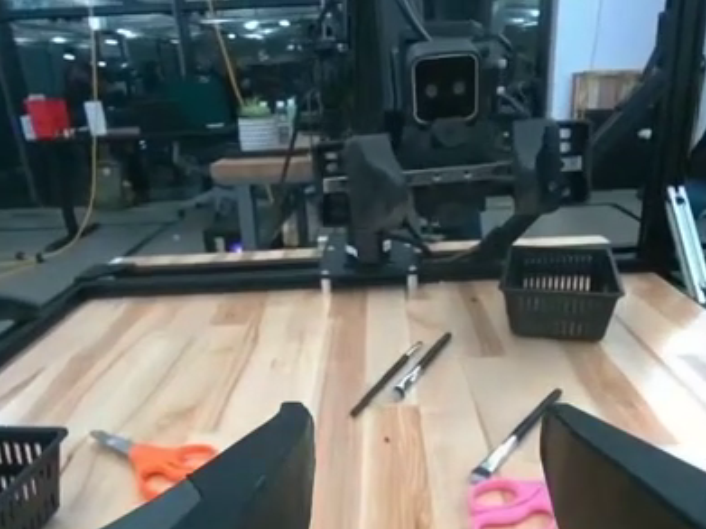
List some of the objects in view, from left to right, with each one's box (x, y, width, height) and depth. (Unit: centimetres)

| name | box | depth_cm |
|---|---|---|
| orange scissors | [90, 430, 127, 72] | 40.0 |
| potted plant | [238, 103, 42, 49] | 208.1 |
| black pen | [469, 388, 93, 96] | 40.3 |
| black plastic basket | [500, 246, 123, 95] | 54.7 |

